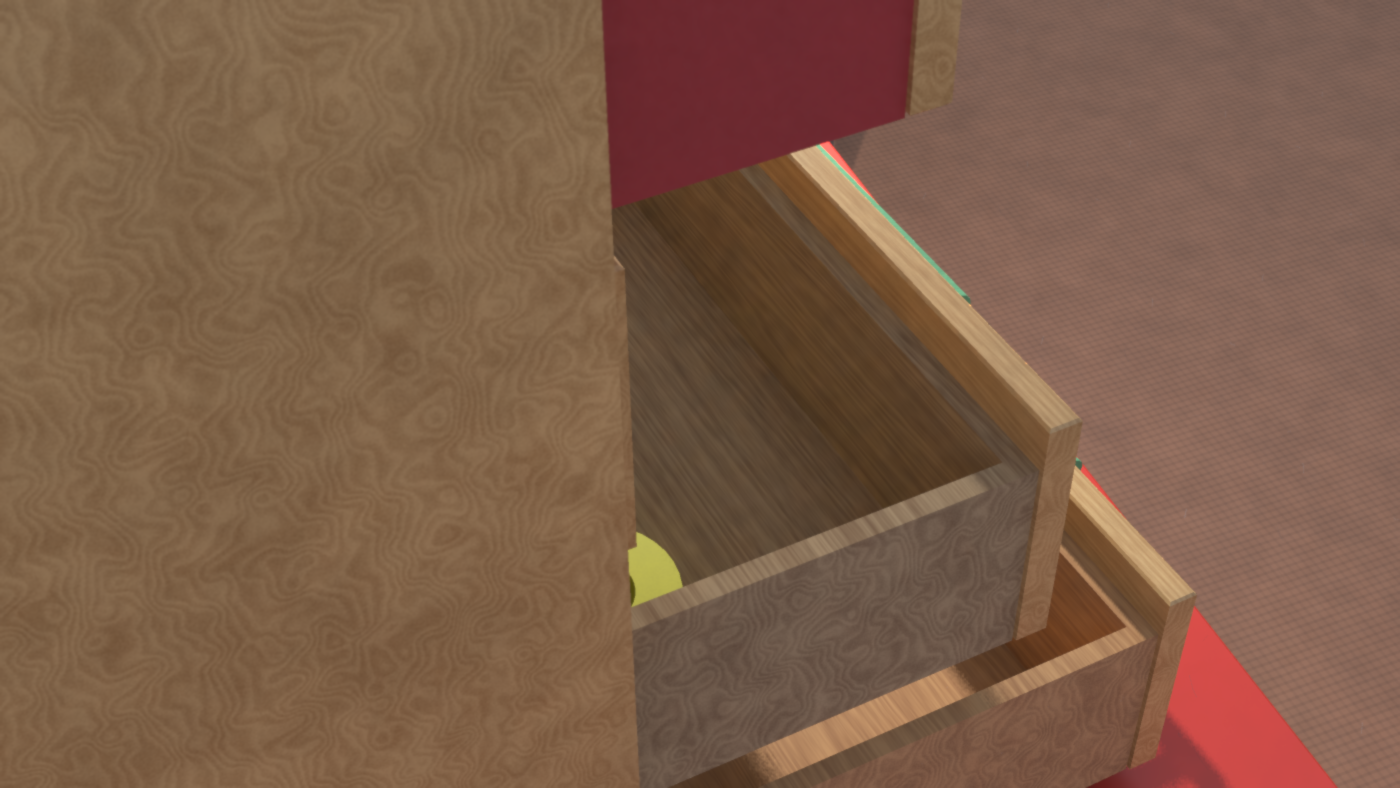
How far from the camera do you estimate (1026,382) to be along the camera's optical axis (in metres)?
0.575

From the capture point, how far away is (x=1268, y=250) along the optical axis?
230.4 cm

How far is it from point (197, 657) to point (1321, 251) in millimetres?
2087

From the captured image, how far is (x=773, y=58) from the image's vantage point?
0.422 meters

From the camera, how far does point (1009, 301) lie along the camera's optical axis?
2236 millimetres

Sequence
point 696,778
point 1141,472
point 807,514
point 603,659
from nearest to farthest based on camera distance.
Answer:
1. point 603,659
2. point 807,514
3. point 696,778
4. point 1141,472

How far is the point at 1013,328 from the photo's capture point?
7.215ft

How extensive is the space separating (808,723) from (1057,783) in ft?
0.498

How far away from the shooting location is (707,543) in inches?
25.82

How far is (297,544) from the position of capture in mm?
414

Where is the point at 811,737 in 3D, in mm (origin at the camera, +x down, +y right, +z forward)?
(134, 44, 734)

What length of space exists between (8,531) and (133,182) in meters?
0.082

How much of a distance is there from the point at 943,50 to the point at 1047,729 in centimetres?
31.6

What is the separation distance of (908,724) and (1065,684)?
0.202ft

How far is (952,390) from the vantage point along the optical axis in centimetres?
59.9

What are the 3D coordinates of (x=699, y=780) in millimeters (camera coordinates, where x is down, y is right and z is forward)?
(148, 0, 719)

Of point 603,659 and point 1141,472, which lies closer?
point 603,659

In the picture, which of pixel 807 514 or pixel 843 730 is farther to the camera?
pixel 843 730

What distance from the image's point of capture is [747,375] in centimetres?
72.0

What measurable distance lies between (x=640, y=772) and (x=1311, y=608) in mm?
1454

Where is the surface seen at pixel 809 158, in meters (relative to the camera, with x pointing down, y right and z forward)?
(-0.083, 0.039, 0.662)

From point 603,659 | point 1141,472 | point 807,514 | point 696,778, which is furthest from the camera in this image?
point 1141,472

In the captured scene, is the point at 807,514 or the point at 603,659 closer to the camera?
the point at 603,659
